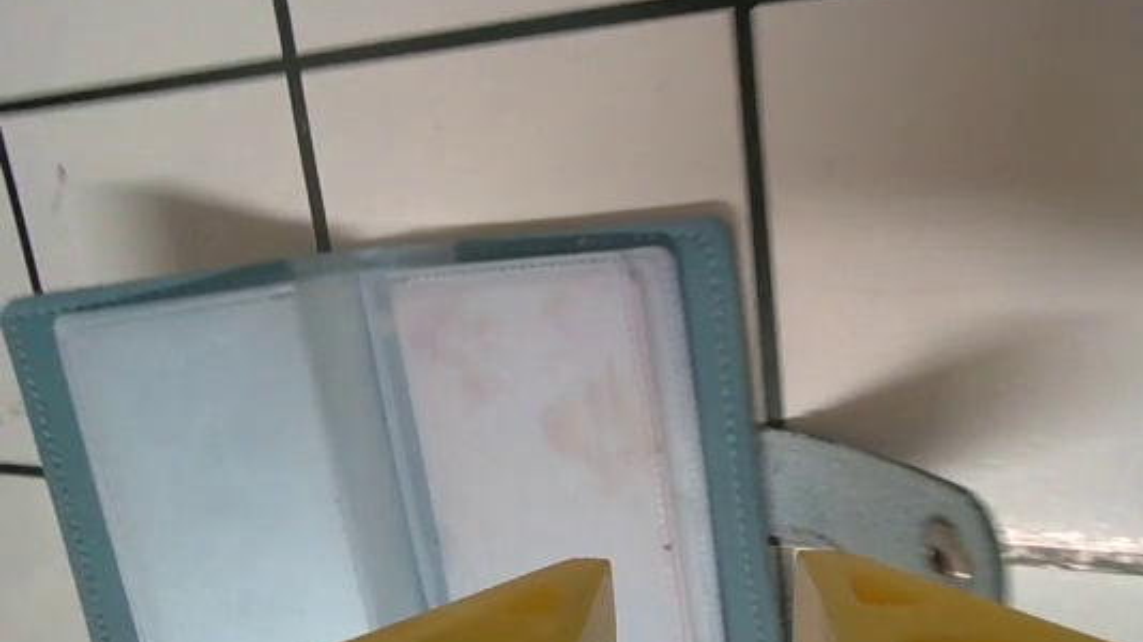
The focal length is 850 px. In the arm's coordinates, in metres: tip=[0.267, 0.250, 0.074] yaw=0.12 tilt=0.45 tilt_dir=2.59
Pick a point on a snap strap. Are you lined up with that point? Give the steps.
Snap strap: at (872, 508)
Going straight down, the gripper lands at: (829, 411)
Error right in the image: about 0.008 m
Error up in the image: about -0.016 m
Image right, in the arm's axes = (cos(yaw), sin(yaw)) = (cos(0.12), sin(0.12)) = (0.993, 0.120)
Image up, in the arm's axes = (-sin(yaw), cos(yaw)) = (-0.120, 0.993)
Move = error right * image right + error up * image up = 0.008 * (0.993, 0.120) + (-0.016) * (-0.120, 0.993) = (0.010, -0.015) m
Goal = tip + move = (0.267, 0.250) + (0.010, -0.015) = (0.277, 0.235) m
Length of the move = sqrt(0.010^2 + (-0.015)^2) = 0.018 m
Lined up (within 0.02 m)? 0.018 < 0.02, so yes
